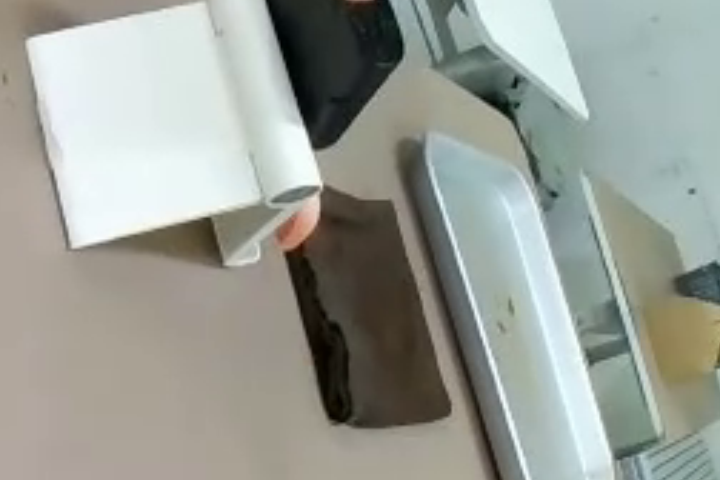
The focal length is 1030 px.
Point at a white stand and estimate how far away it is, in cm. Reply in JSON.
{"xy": [170, 115], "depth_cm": 44.0}
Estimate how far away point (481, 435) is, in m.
0.80
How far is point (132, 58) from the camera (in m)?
0.44
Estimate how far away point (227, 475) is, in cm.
47.8
